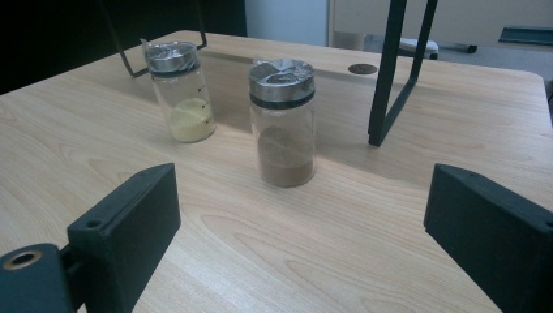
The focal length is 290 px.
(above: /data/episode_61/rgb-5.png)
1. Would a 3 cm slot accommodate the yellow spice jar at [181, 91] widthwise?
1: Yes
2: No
2
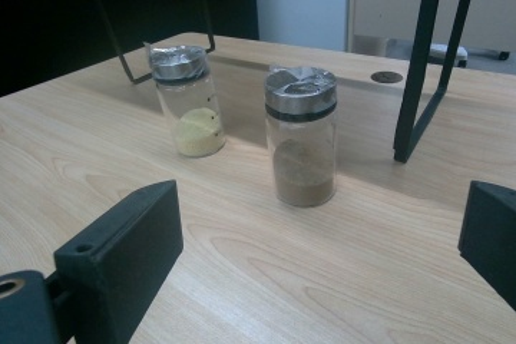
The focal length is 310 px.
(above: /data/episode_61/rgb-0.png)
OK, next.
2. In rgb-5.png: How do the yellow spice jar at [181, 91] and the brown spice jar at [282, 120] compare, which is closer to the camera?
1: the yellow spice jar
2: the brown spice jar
2
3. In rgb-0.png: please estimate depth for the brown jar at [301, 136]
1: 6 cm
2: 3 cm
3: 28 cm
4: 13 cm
3
